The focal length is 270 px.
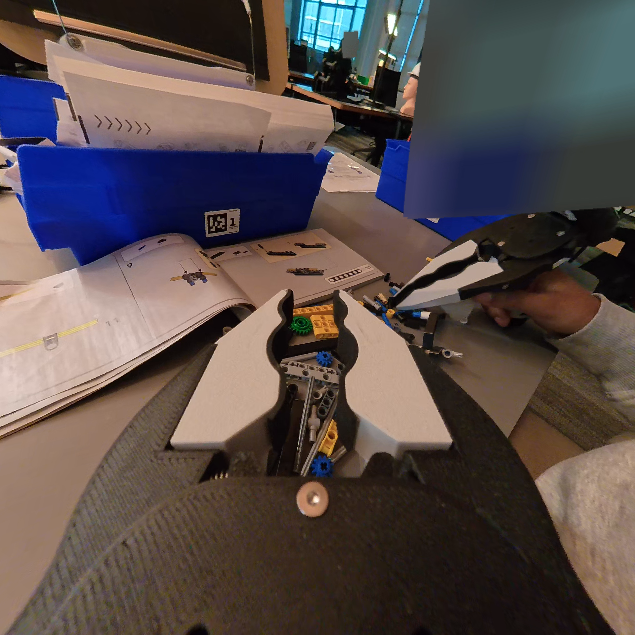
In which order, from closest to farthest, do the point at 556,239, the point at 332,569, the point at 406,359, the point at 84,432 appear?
the point at 332,569 < the point at 406,359 < the point at 84,432 < the point at 556,239

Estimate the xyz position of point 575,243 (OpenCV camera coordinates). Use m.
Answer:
(0.215, -0.062, 0.222)

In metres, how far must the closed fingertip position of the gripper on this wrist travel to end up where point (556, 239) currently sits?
0.223

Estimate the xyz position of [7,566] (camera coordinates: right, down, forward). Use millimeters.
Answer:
(-130, 105, 112)

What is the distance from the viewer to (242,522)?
0.047m

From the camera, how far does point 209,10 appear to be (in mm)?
329

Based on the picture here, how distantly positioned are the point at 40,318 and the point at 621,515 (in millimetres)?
391

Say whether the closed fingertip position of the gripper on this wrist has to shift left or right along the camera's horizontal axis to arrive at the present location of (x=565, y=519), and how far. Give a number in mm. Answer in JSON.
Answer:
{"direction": "right", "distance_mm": 150}

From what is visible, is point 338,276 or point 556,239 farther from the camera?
point 338,276

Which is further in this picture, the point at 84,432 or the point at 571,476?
the point at 571,476

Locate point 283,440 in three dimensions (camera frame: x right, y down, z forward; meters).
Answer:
(-0.021, 0.075, 0.162)

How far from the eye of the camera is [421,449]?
0.207ft

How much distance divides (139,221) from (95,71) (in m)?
0.102

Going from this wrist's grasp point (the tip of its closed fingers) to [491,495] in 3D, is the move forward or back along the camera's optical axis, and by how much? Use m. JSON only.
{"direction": "back", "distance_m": 0.098}

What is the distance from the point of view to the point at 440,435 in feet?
0.215

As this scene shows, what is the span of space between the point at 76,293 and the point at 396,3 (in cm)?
762.7

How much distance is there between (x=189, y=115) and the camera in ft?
0.685

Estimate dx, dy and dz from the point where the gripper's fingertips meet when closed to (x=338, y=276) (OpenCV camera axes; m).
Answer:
(0.025, -0.034, 0.161)

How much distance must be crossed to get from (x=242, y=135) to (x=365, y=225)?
25.2 cm

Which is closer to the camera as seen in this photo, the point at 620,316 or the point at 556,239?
the point at 556,239

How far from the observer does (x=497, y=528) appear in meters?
0.050

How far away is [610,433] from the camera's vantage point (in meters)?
1.156

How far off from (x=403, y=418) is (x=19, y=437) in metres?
0.203

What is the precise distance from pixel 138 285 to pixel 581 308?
407 mm

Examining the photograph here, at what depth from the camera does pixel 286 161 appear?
0.948 ft

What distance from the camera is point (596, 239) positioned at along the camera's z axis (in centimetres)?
23.3

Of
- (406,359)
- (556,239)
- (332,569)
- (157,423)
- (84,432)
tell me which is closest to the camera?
(332,569)
